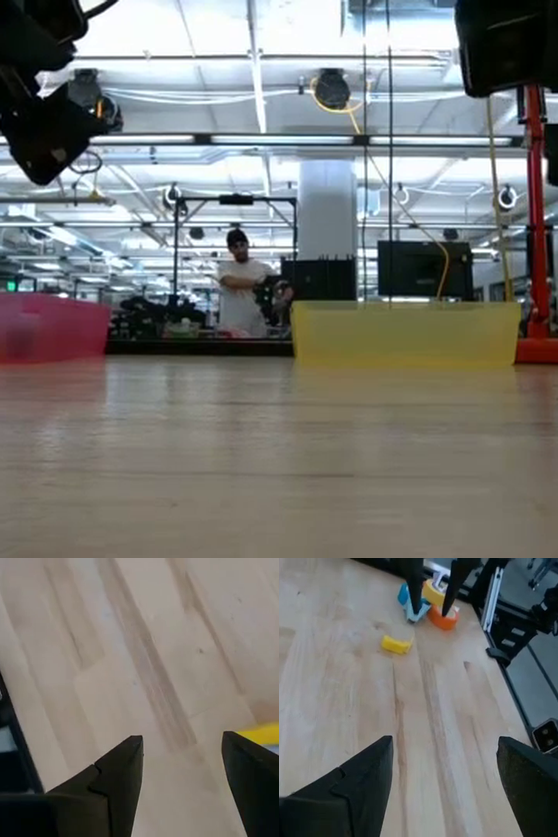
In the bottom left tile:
> If the gripper were to line up with the yellow roll @ x=267, y=734, would it shift left or right? Answer in a sentence.
Relative to the end effector, the yellow roll @ x=267, y=734 falls on the right.
> Along the line the hand is pointing, how far ahead of the fingertips does the yellow roll @ x=267, y=734 lie? Round it. Answer in a sentence.
Along the gripper's pointing direction, the yellow roll @ x=267, y=734 lies ahead of the fingertips by 5 centimeters.
